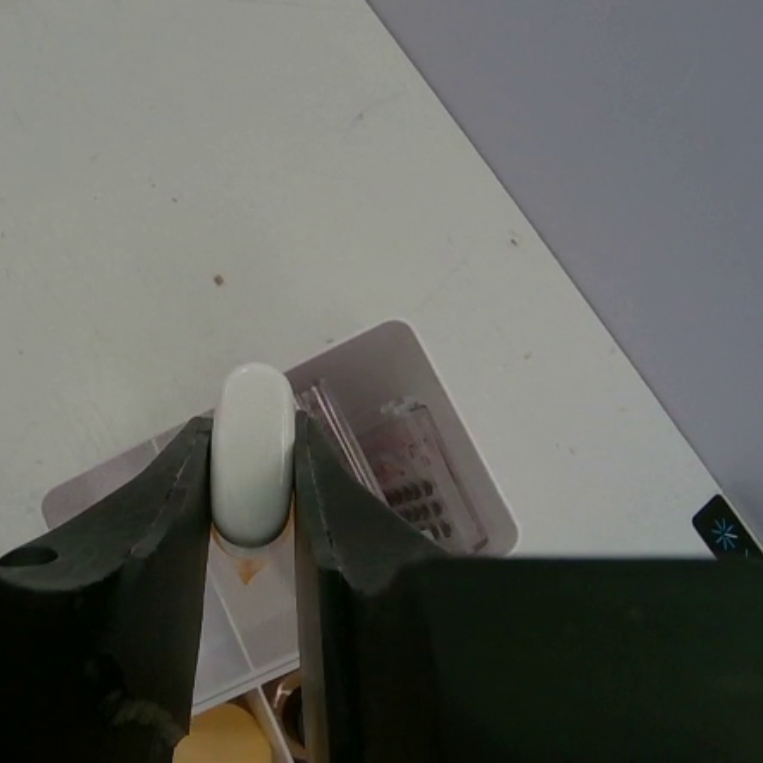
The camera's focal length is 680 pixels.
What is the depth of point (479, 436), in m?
0.399
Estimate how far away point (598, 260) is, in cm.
43.4
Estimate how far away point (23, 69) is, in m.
0.398
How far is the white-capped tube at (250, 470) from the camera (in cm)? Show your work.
Actual size ~ 3.6 cm
Edges: (246, 548), (258, 362)
Apparent size = sqrt((258 - 246)**2 + (548 - 362)**2) = 186 px
Distance from the camera = focal length * actual size / apparent size = 680 * 3.6 / 186 = 13.2 cm
